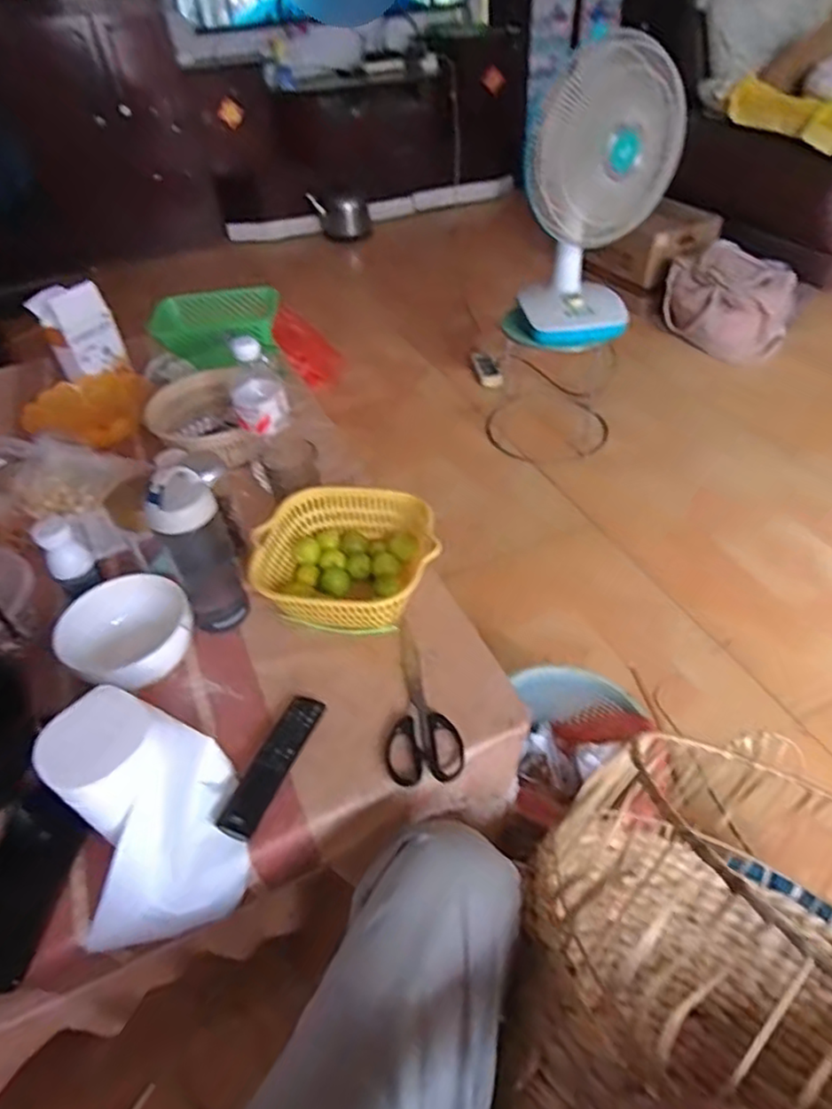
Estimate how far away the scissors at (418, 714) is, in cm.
66.2
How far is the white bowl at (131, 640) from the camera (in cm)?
70.2
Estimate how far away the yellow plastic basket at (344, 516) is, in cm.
76.1
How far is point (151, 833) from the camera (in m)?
0.48
